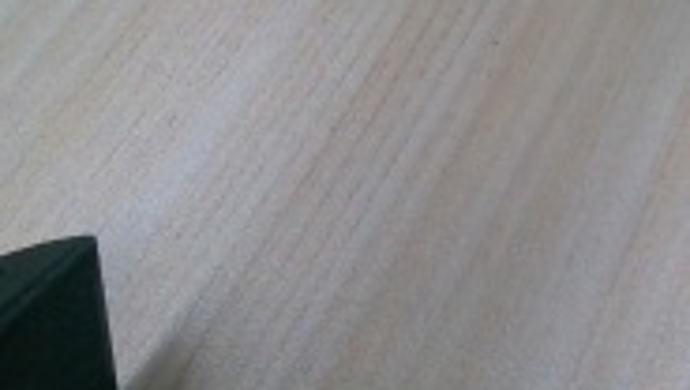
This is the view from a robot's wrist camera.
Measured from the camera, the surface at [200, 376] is 10.0 cm away.
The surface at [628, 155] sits 10.9 cm from the camera.
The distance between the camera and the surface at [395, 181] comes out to 11.1 cm.
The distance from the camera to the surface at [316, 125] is 11.7 cm.
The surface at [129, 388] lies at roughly 10.1 cm from the camera.
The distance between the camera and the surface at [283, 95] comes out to 12.0 cm.
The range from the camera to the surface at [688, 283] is 9.9 cm.
